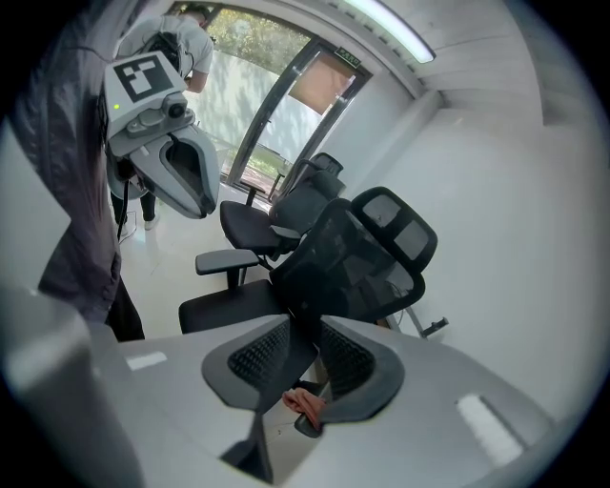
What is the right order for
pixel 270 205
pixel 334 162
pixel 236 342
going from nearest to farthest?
pixel 236 342 < pixel 334 162 < pixel 270 205

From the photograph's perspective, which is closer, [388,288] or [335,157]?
[388,288]

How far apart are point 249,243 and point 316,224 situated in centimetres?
43.9

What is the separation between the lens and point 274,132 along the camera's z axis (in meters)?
1.802

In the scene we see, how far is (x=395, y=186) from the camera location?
151.7 cm

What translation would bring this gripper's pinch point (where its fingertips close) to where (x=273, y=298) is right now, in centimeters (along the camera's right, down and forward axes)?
(-15.9, 23.2, 57.9)

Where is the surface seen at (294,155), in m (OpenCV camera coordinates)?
(-0.188, -1.361, 2.057)

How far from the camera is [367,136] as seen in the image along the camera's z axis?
1.632m

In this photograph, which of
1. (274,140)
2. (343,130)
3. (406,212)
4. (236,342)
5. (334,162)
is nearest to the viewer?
(236,342)

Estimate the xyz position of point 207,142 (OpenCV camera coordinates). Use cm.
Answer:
(-11.6, -11.7, 12.9)

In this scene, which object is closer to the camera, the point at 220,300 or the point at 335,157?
the point at 220,300

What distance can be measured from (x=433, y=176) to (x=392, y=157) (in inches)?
26.49

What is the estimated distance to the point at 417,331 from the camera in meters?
0.678

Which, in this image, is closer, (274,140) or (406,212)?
(406,212)

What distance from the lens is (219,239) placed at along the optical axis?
4.260ft

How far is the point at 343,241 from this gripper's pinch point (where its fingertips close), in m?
0.485

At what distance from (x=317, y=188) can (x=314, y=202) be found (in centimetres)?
14.7

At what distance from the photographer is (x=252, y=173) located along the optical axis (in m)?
2.171

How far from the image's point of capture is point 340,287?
21.69 inches

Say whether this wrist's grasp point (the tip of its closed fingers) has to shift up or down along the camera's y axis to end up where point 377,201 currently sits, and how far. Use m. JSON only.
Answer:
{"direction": "up", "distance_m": 0.204}

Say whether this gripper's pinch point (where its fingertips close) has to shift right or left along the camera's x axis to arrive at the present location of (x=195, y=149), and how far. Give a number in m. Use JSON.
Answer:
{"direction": "left", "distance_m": 0.116}

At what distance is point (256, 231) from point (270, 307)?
0.535 metres

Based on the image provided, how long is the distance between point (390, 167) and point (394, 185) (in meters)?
0.333

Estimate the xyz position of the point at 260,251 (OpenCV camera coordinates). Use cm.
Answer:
(-28.2, 5.5, 86.9)

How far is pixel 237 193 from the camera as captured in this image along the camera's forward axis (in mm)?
2100

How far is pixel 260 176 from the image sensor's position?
87.56 inches

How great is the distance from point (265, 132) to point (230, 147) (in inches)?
22.81
